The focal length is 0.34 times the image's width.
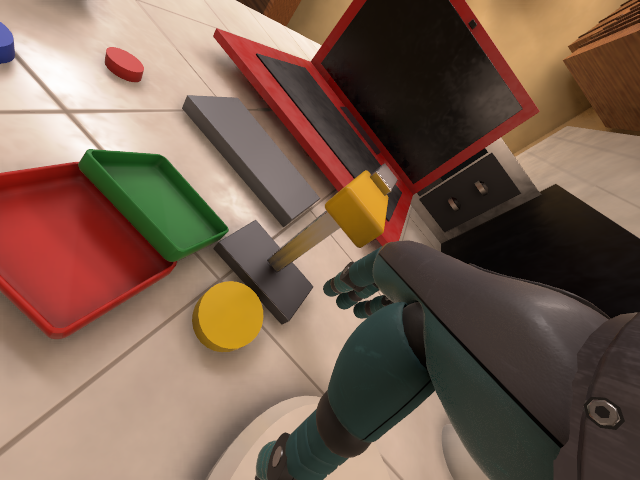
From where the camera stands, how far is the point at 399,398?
0.073m

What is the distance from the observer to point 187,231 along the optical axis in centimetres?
33.2

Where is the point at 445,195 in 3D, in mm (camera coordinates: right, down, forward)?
(577, -205, 1108)

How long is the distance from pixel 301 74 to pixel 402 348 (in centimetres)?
97.3

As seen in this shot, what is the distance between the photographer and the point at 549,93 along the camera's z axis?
2.233 metres

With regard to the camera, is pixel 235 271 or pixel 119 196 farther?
pixel 235 271

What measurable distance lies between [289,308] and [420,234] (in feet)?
2.859

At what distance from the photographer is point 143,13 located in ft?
1.725

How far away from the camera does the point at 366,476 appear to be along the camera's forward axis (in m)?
0.289

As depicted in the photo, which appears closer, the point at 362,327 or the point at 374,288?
the point at 362,327

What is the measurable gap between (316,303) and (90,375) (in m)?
0.309

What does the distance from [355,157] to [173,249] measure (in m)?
0.653

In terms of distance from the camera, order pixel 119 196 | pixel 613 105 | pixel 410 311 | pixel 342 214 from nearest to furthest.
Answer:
pixel 410 311
pixel 342 214
pixel 119 196
pixel 613 105

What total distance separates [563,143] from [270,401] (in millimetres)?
2145

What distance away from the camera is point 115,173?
298 mm

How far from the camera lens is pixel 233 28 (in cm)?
80.4

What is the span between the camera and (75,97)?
0.336m

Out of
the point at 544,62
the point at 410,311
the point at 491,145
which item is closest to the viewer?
the point at 410,311

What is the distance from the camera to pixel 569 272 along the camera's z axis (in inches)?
24.23

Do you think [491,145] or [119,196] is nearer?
[119,196]

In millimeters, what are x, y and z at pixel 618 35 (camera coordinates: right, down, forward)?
(1435, -983, 1158)

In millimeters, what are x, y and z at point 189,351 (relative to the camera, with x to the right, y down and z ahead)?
(-153, 130, 282)

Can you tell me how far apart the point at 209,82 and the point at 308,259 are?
47.8cm
